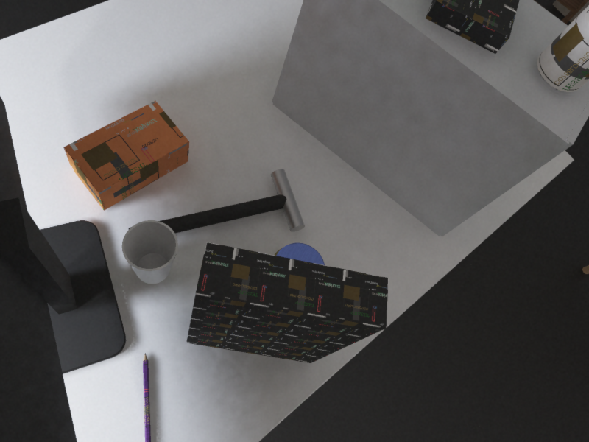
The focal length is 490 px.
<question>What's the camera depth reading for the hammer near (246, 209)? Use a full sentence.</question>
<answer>The z-distance from the camera to the hammer near (246, 209) is 0.819m.</answer>
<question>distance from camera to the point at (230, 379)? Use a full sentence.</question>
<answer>The point at (230, 379) lies at roughly 0.734m from the camera.</answer>
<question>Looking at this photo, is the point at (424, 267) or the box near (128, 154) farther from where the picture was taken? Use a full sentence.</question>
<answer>Of the point at (424, 267) and the box near (128, 154), the more remote from the camera is the point at (424, 267).</answer>
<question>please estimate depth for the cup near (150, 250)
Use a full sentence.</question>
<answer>The range from the camera to the cup near (150, 250) is 0.765m.</answer>
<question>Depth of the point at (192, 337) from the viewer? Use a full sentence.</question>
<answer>The point at (192, 337) sits 0.691m from the camera.</answer>
